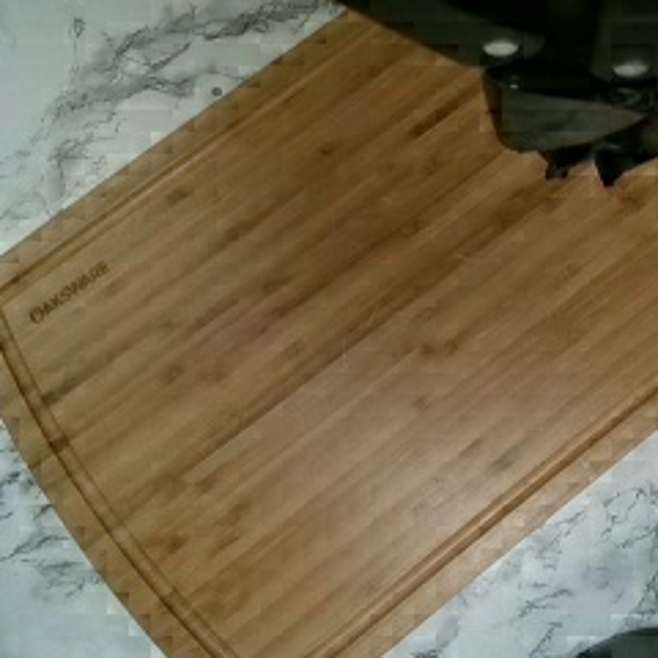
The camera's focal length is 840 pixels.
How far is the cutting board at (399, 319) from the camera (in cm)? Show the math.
True size ≈ 29.6 cm
Opposite edges: (233, 91), (544, 519)
Apparent size = √((544 − 233)² + (519 − 91)²) = 529 px
Distance from the camera = focal length × true size ÷ apparent size = 840 × 29.6 ÷ 529 = 47.0 cm
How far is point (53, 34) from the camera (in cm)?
51.0
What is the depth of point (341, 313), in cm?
46.2
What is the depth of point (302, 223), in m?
0.47
